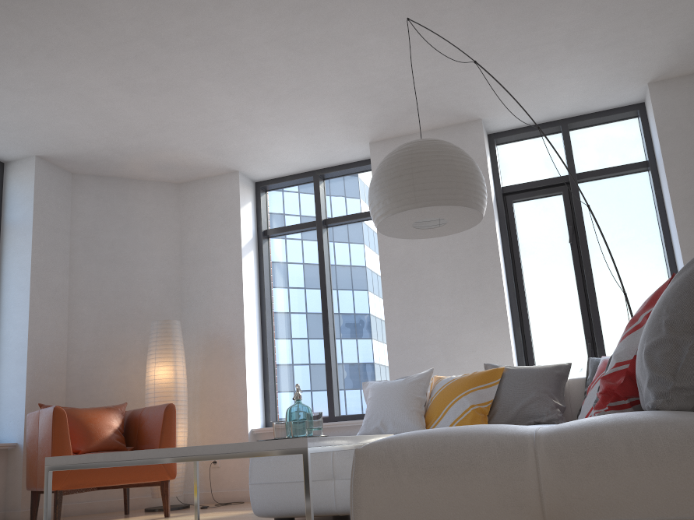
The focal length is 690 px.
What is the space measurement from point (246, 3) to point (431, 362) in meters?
3.03

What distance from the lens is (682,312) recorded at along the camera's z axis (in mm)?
1709

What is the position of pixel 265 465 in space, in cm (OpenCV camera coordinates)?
(-46, 116, 387)

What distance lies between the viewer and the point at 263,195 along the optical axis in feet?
22.6

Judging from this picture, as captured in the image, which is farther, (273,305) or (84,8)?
(273,305)

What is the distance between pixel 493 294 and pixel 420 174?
2.50m

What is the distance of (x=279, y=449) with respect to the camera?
2326mm

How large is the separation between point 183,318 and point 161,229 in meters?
0.89

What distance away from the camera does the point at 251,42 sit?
14.9 feet

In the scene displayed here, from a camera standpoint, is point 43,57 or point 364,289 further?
point 364,289

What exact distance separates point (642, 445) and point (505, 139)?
5102 millimetres

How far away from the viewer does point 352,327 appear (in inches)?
249

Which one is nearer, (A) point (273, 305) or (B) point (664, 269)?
(B) point (664, 269)

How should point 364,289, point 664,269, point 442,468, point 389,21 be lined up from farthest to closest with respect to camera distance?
point 364,289 → point 664,269 → point 389,21 → point 442,468

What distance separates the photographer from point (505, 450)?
145 cm

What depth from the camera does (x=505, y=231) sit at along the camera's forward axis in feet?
19.5

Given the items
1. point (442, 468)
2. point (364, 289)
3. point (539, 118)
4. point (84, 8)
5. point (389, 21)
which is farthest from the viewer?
point (364, 289)

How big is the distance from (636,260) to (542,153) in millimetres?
1223

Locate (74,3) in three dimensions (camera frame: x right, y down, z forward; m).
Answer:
(-1.58, -1.49, 4.01)

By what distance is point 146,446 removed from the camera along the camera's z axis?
4994 mm

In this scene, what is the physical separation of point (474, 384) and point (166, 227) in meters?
3.59

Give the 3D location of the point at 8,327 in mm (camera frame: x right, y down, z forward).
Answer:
(-2766, 550, 5596)

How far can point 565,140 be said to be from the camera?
5.94m
